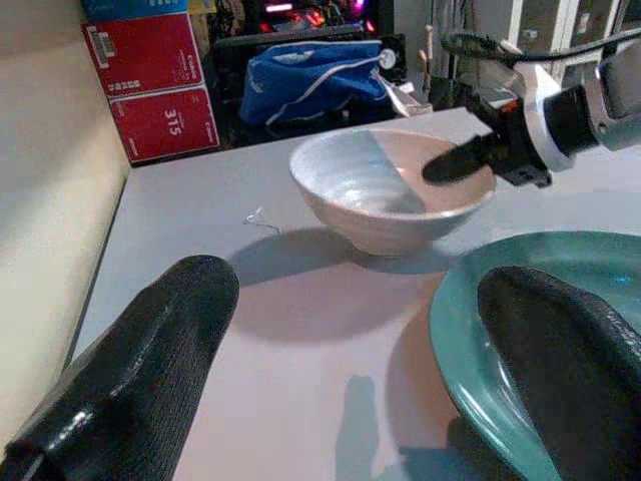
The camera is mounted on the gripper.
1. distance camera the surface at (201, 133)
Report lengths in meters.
Around 0.698 m
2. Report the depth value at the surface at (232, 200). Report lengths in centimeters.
Around 49.6 cm
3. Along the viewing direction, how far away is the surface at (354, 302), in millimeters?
Around 315 mm
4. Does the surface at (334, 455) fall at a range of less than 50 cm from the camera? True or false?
True
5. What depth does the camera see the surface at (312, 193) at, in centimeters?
Around 30.9 cm
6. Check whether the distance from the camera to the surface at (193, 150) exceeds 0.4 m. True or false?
True
